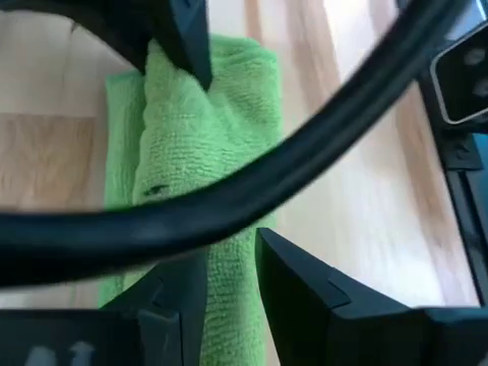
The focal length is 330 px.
Q: What left-right shift would put the TCP in line with the green cloth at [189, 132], in centimeters? Reply in plain English.
A: It's 1.3 centimetres to the left.
Q: wrist view, how much up or down to line the jaws with the green cloth, in centimeters? Reply in plain English.
A: Moving 3.3 centimetres up aligns it.
Q: Forward distance along the approach axis, fingertips to the green cloth, in centimeters? Reply in plain English.
A: 2.2 centimetres or so.
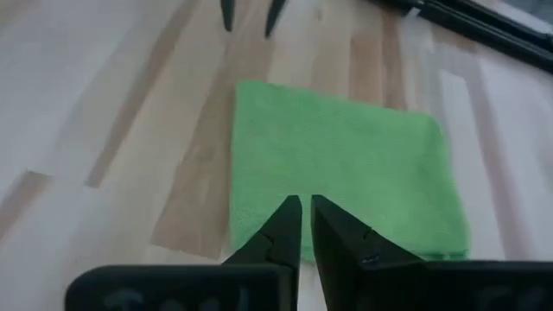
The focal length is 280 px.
Q: What left-right shift would put the TCP in line with the green cloth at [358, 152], in centimeters? Reply in plain English.
A: It's 6.7 centimetres to the right.
Q: Forward distance along the approach axis, fingertips to the green cloth, in centimeters? Reply in plain English.
A: 15.8 centimetres or so.
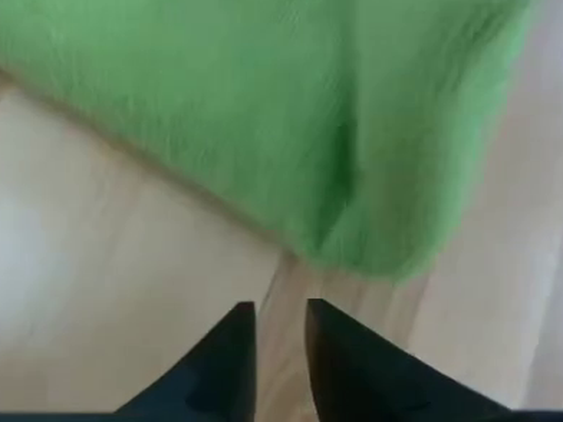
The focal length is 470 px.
Q: What left-right shift would put the TCP in line with the green cloth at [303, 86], in centimeters? Reply in plain English.
A: It's 1.1 centimetres to the right.
Q: Forward distance along the approach axis, fingertips to the green cloth, in centimeters? Reply in plain English.
A: 5.6 centimetres or so.
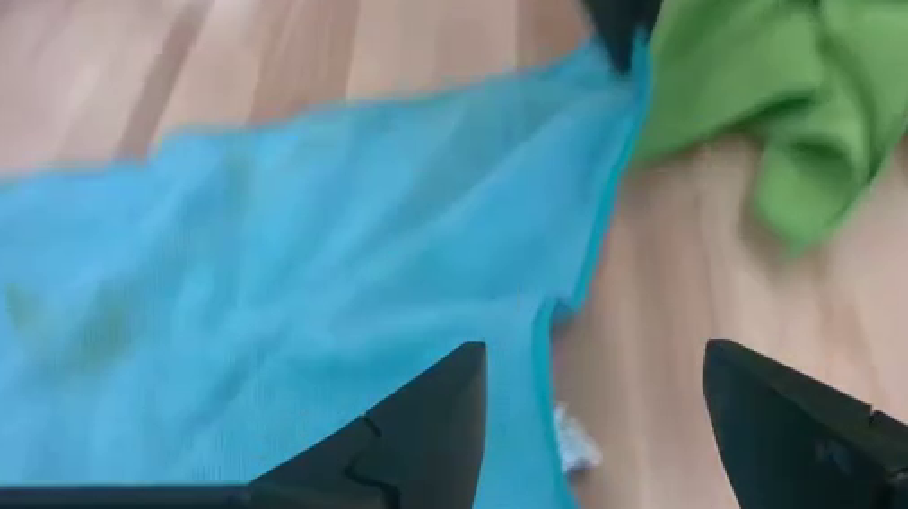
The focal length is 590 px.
Q: What left-right shift would put the TCP in line with the blue cloth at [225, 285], in centimeters? Reply in plain English.
A: It's 13.6 centimetres to the left.
Q: Forward distance along the approach axis, fingertips to the blue cloth, in centimeters? Reply in plain English.
A: 11.7 centimetres or so.
